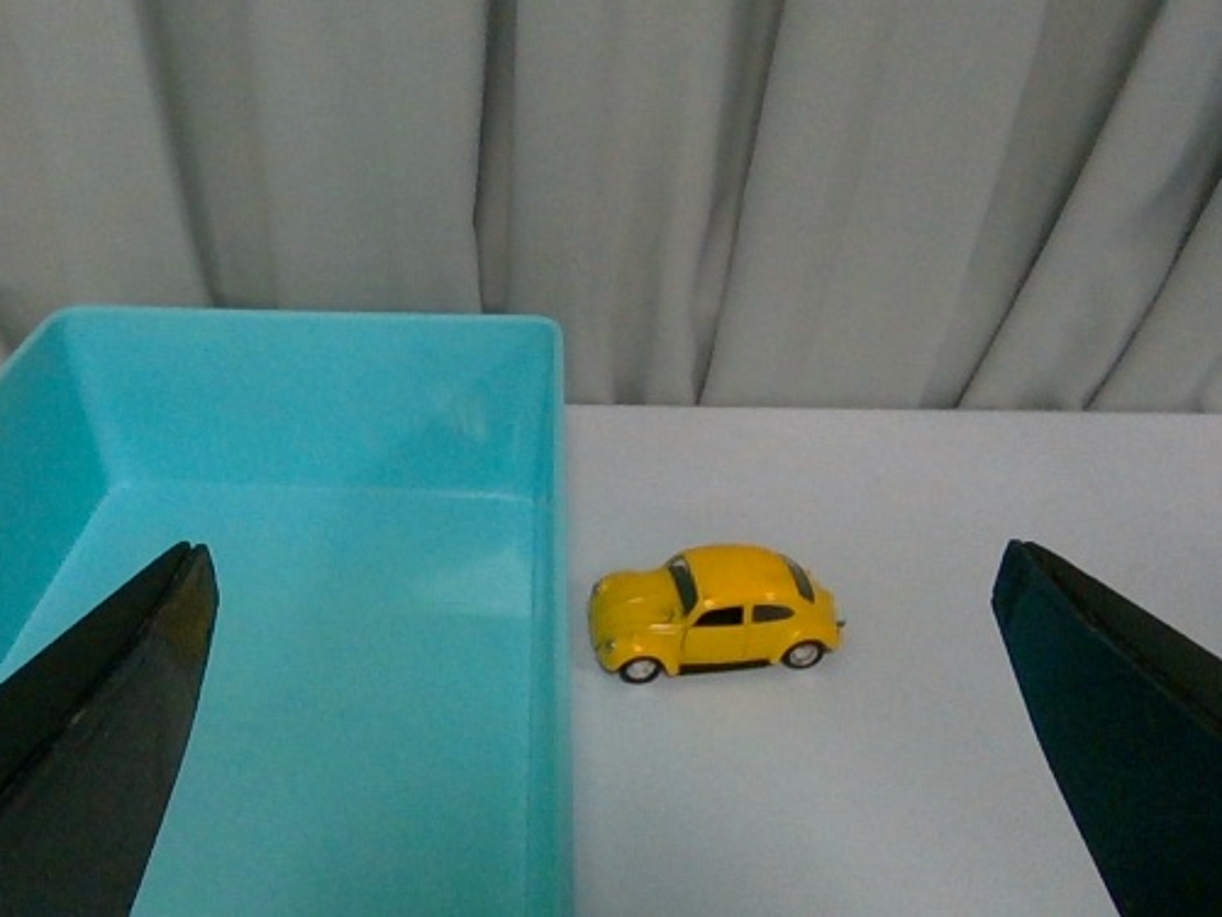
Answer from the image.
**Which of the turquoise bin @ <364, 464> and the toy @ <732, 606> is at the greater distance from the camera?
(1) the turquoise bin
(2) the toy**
1

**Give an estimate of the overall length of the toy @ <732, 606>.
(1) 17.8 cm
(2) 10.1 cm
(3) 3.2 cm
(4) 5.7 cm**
2

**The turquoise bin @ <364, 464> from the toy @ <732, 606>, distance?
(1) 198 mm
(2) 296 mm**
1

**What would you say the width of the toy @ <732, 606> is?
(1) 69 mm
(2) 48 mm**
2

